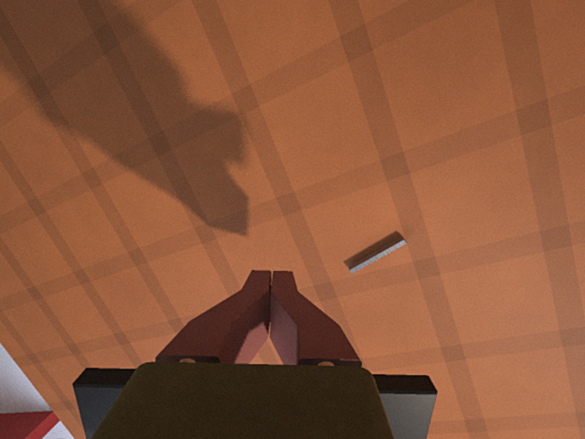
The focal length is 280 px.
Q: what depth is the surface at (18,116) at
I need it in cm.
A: About 17.1 cm.
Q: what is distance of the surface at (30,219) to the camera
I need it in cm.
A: About 19.7 cm.
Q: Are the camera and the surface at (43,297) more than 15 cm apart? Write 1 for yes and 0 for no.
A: 1
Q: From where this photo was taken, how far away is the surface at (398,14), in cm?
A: About 11.4 cm.
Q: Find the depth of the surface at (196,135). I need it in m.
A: About 0.150 m.
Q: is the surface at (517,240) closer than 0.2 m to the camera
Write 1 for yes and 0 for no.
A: 1
